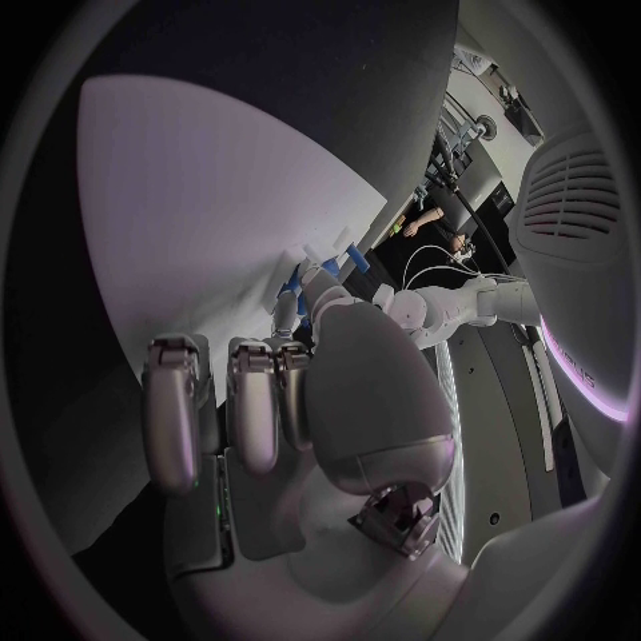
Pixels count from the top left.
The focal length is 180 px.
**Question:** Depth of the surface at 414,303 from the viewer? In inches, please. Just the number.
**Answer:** 15.5

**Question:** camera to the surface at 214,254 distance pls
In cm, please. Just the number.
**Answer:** 7.2

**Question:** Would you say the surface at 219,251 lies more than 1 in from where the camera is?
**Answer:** yep

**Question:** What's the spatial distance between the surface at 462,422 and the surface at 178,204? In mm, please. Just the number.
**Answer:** 2129

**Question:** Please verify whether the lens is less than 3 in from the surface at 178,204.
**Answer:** yep

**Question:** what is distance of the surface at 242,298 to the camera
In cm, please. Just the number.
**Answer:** 12.6

